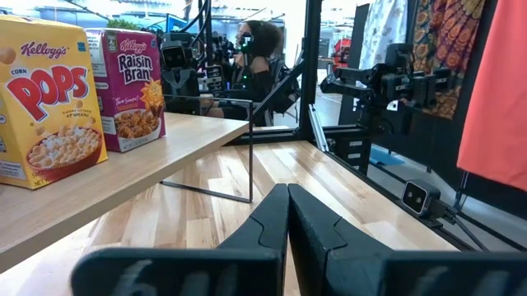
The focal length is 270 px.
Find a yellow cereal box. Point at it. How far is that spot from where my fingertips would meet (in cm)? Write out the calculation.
Where the fingertips would meet: pixel (289, 196), depth ~ 11.0 cm
Yellow cereal box: pixel (52, 139), depth ~ 21.3 cm
Forward = object depth - fingertip depth = 21.3 - 11.0 = 10.3 cm
Right of the fingertips ~ -18.2 cm
Down from the fingertips ~ -2.8 cm
Straight-line distance = sqrt(forward**2 + right**2 + down**2) = sqrt(10.3**2 + (-18.2)**2 + (-2.8)**2) = 21.1 cm
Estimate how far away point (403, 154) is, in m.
3.095
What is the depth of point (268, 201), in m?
0.086
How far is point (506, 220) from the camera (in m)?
2.088
